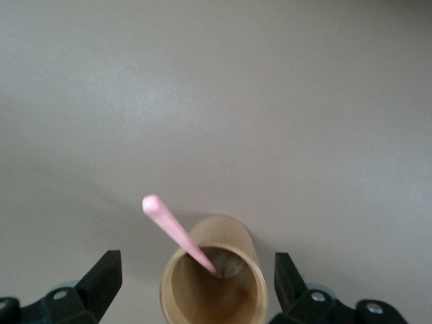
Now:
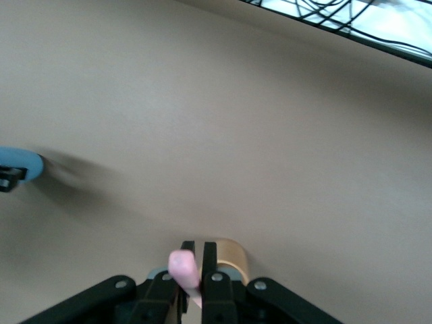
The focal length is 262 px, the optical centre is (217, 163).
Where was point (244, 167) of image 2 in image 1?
[231, 104]
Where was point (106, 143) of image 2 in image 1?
[23, 74]
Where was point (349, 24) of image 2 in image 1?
out of view
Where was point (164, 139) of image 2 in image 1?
[110, 66]
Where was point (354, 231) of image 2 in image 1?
[402, 197]
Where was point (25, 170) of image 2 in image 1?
out of view
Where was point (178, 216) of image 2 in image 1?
[133, 181]
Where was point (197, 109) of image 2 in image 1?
[160, 20]
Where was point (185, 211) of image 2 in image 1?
[143, 174]
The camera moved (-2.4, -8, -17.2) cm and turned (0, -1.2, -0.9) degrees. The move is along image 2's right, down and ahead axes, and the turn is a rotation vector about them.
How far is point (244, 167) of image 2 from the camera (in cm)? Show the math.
In image 1: (231, 104)
Lens distortion: small
Corrected for the turn = (231, 104) rotated by (0, 1.2, 0.9) degrees = (237, 104)
Parallax in y = 104 - 167 = -63 px
Pixels from centre = 104 - 163 = -59 px
Depth = (focal length * move down - pixels from centre * move ahead) / parallax = (262 * (-8) - (-59) * (-17.2)) / (-63) = (-2096 - 1014.8) / (-63) = -3110.8 / (-63) = 49.4 cm
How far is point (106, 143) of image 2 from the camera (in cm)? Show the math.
In image 1: (23, 74)
Lens distortion: small
Corrected for the turn = (23, 74) rotated by (0, 1.2, 0.9) degrees = (33, 72)
Parallax in x = 33 - 106 = -73 px
Pixels from centre = 33 - 217 = -184 px
Depth = (focal length * move right - pixels from centre * move ahead) / parallax = (262 * (-2.4) - (-184) * (-17.2)) / (-73) = (-628.8 - 3164.8) / (-73) = -3793.6 / (-73) = 52.0 cm
